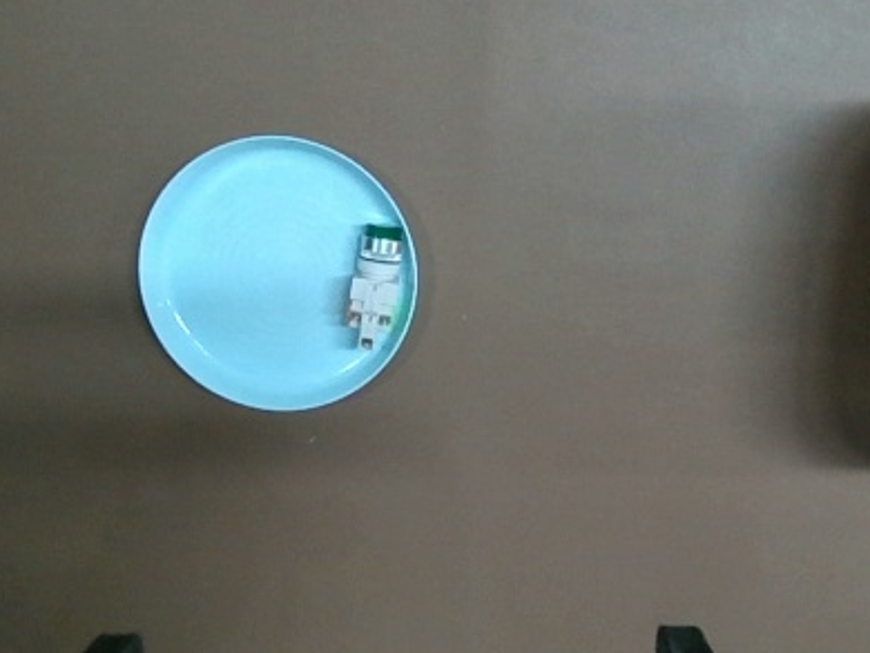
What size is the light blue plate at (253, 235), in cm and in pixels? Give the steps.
Real size ≈ 18.6 cm
Edge pixels: (139, 273), (416, 273)
Size in the image = 416 − 139 = 277 px
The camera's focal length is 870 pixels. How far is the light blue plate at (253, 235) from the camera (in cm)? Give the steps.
Distance = focal length × real size / size in the image = 870 × 18.6 / 277 = 58.4 cm
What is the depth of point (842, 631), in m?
0.649
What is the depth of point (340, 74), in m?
0.561
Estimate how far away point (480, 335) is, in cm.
60.0
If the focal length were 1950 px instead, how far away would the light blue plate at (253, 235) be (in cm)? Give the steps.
Distance = focal length × real size / size in the image = 1950 × 18.6 / 277 = 130.9 cm
